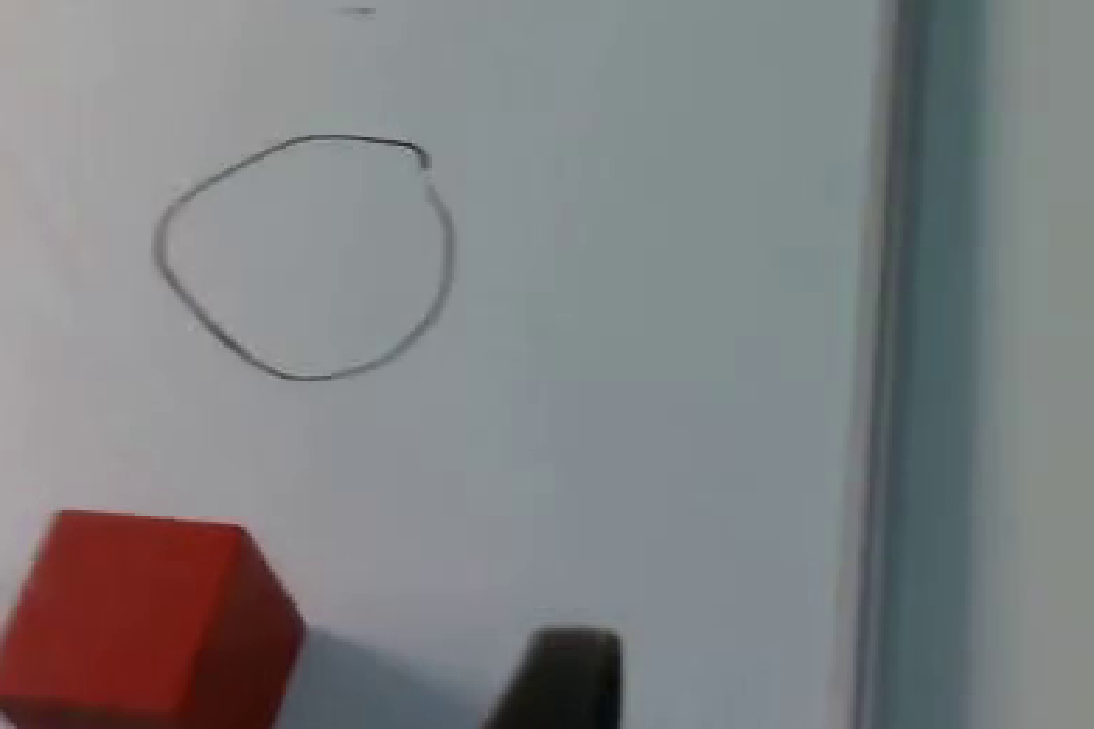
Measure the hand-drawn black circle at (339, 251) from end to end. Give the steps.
Actual span ≈ 8.4 cm
Edges: (185, 308), (446, 213)
Span in pixels = √((446 - 185)² + (308 - 213)²) = 278 px
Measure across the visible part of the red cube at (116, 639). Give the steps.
Actual span ≈ 6.7 cm
Edges: (19, 605), (278, 697)
Span in pixels = √((278 - 19)² + (697 - 605)²) = 275 px
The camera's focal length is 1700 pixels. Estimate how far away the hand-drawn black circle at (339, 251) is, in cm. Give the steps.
Distance = focal length · actual span / span in pixels = 1700 · 8.4 / 278 = 51.4 cm
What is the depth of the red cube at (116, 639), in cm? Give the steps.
Distance = focal length · actual span / span in pixels = 1700 · 6.7 / 275 = 41.4 cm
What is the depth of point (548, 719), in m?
0.101
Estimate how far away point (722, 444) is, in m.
0.469
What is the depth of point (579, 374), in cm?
49.1
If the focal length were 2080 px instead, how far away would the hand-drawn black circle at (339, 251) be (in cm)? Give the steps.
Distance = focal length · actual span / span in pixels = 2080 · 8.4 / 278 = 62.8 cm
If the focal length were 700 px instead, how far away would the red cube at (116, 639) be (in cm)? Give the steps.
Distance = focal length · actual span / span in pixels = 700 · 6.7 / 275 = 17.1 cm
